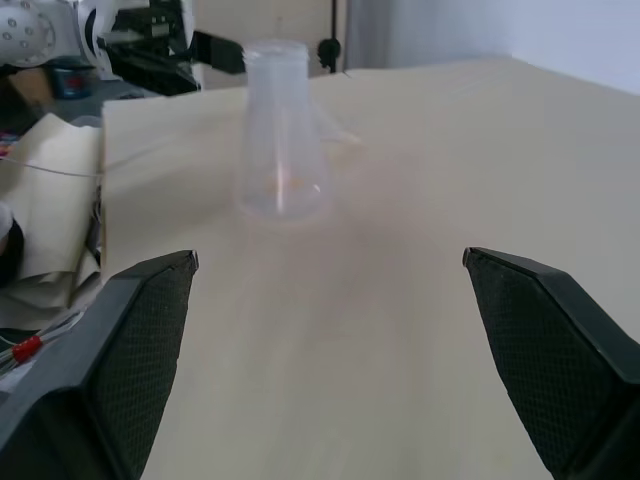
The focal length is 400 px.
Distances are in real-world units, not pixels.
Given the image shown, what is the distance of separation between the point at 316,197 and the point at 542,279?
0.864 feet

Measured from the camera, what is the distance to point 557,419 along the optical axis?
6.7 cm

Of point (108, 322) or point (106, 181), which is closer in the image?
point (108, 322)

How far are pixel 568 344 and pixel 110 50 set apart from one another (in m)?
0.332

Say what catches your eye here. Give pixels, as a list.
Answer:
- funnel (334, 133)
- bottle (278, 131)

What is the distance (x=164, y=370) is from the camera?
3.10 inches

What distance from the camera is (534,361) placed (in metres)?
0.073

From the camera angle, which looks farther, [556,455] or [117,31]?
[117,31]

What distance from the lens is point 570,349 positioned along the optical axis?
0.064 m

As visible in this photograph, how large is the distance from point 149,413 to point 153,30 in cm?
30.2

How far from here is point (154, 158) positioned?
16.59 inches

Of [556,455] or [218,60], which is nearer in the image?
[556,455]

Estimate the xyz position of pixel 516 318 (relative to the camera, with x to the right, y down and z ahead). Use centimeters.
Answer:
(4.0, 1.6, 7.9)

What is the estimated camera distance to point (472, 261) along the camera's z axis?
0.101 m

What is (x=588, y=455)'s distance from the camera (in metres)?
0.061

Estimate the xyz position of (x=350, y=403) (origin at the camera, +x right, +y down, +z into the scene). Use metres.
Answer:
(0.017, 0.080, 0.192)

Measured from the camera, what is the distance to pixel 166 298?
8.1 cm

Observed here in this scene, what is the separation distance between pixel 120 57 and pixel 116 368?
0.294 metres
